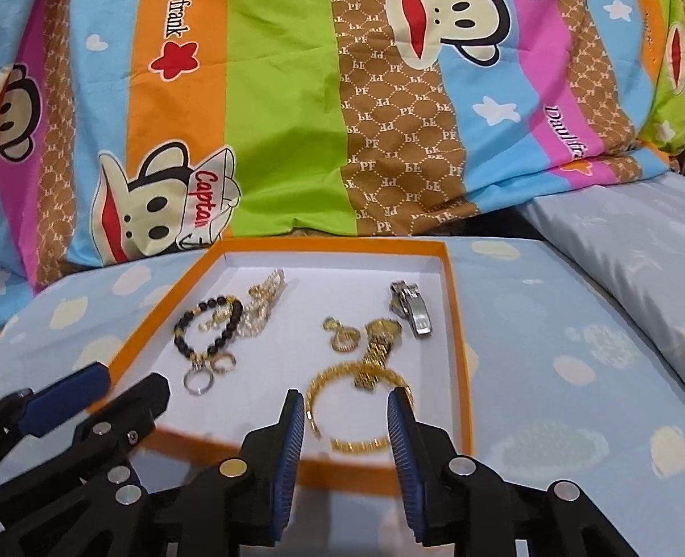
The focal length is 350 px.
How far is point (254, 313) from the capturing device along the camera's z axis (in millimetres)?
261

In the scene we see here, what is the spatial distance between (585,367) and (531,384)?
0.050 metres

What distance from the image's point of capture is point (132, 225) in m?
0.379

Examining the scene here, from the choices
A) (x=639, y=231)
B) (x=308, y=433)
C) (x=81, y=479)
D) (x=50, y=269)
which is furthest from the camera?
(x=50, y=269)

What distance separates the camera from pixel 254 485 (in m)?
0.070

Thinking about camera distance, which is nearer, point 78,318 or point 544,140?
point 78,318

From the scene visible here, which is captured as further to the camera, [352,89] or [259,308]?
[352,89]

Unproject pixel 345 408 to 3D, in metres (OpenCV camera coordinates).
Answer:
(0.002, 0.072, 0.187)

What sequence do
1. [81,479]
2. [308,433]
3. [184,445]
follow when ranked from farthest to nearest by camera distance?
1. [308,433]
2. [184,445]
3. [81,479]

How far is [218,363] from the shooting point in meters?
0.222

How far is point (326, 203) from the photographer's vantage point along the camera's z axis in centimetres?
39.5

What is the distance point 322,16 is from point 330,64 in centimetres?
9.6

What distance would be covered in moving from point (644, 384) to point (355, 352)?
0.689ft

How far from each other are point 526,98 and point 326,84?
0.275 meters

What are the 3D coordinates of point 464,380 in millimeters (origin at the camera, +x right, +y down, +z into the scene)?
(61, 50, 163)

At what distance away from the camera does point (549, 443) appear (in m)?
0.150

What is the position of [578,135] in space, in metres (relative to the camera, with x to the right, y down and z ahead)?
(0.348, -0.223, 0.409)

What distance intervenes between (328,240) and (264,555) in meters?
0.250

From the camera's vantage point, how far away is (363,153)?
415 millimetres

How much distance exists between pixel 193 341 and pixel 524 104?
488mm

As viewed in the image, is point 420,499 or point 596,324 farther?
point 596,324

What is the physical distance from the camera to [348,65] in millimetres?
396

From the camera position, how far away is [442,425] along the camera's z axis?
0.170 meters
